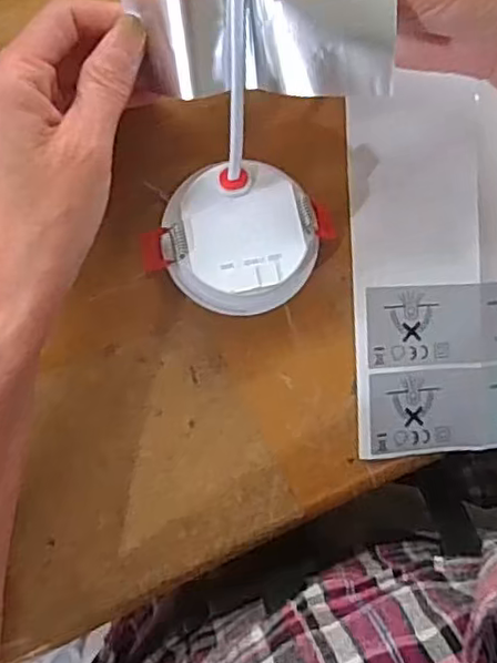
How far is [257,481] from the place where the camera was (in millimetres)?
345

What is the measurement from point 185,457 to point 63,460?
0.183ft

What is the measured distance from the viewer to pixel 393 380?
13.50 inches

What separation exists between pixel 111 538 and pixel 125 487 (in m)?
0.024

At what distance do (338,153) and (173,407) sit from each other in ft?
0.482

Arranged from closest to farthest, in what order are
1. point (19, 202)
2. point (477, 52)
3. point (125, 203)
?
point (19, 202) → point (477, 52) → point (125, 203)

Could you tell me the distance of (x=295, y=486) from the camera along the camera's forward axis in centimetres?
34.7

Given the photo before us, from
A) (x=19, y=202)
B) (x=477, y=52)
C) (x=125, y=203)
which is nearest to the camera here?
(x=19, y=202)

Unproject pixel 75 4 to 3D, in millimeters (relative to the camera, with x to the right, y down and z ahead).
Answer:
(-67, -126, 250)

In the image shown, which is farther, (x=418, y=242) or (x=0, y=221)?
(x=418, y=242)

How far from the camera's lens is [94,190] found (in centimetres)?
24.9

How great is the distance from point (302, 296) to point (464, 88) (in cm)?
13.1

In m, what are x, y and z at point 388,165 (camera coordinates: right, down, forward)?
(0.070, -0.083, 0.330)

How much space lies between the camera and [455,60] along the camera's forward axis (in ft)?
0.926

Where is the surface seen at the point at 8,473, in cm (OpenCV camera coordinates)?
(-9.4, 5.4, 28.7)

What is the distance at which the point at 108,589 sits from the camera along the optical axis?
344mm

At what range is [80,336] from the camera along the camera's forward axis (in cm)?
32.8

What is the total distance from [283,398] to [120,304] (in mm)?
91

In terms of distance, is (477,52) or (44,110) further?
(477,52)

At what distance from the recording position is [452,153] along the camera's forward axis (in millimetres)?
328

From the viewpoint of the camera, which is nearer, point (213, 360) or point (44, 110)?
point (44, 110)

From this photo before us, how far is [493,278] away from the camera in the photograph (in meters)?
0.342

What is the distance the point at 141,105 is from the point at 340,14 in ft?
0.364
